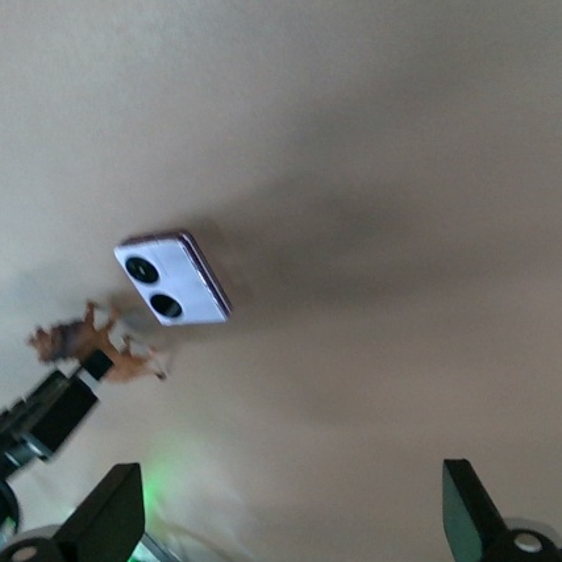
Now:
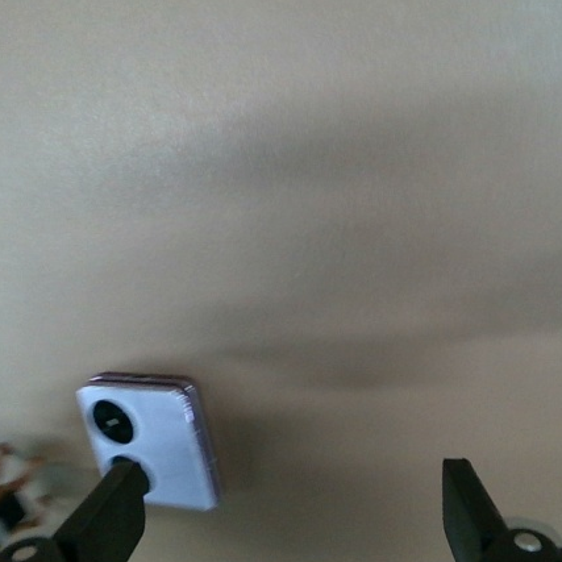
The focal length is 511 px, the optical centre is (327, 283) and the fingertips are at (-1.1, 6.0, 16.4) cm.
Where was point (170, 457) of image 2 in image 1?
[186, 288]
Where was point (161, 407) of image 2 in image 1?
[169, 254]
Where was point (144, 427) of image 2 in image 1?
[162, 270]
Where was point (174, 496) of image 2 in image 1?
[199, 315]
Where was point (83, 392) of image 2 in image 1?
[116, 254]
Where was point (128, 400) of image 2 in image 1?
[146, 254]
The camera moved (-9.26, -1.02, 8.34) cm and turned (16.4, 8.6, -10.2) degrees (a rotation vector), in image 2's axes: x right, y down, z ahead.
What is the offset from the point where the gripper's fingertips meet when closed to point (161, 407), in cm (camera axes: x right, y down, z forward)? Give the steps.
Match in image 1: (169, 254)
Lens distortion: small
With the camera's turn undone = (169, 254) rotated by (-16.4, -8.6, 10.2) degrees = (71, 367)
Parallax in x = 71 - 161 = -90 px
Pixels from centre = 71 - 327 = -256 px
Depth = (focal length * move right - pixels from centre * move ahead) / parallax = (511 * (-9.26) - (-256) * 8.34) / (-90) = (-4731.86 - (-2135.04)) / (-90) = -2596.82 / (-90) = 28.9 cm
Right of the camera = (x - centre x) * depth / focal length = (161 - 327) * 28.9 / 511 = -9.4 cm
Down from the camera = (y - centre y) * depth / focal length = (407 - 283) * 28.9 / 511 = 7.0 cm
From the fingertips = (right, down, depth) - fingertips = (-9.4, 7.0, 28.9) - (-1.1, 6.0, 16.4) = (-8.3, 1.0, 12.5) cm
Is that point where the fingertips would close? no
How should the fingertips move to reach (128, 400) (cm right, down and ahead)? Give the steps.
Match in image 1: (146, 254)
Lens distortion: small
With the camera's turn undone = (146, 254) rotated by (-16.4, -8.6, 10.2) degrees = (45, 363)
Parallax in x = 45 - 128 = -83 px
Pixels from centre = 45 - 327 = -282 px
Depth = (focal length * move right - pixels from centre * move ahead) / parallax = (511 * (-9.26) - (-282) * 8.34) / (-83) = (-4731.86 - (-2351.88)) / (-83) = -2379.98 / (-83) = 28.7 cm
Right of the camera = (x - centre x) * depth / focal length = (128 - 327) * 28.7 / 511 = -11.2 cm
Down from the camera = (y - centre y) * depth / focal length = (400 - 283) * 28.7 / 511 = 6.6 cm
From the fingertips = (right, down, depth) - fingertips = (-11.2, 6.6, 28.7) - (-1.1, 6.0, 16.4) = (-10.1, 0.6, 12.3) cm
Is that point where the fingertips would close? no
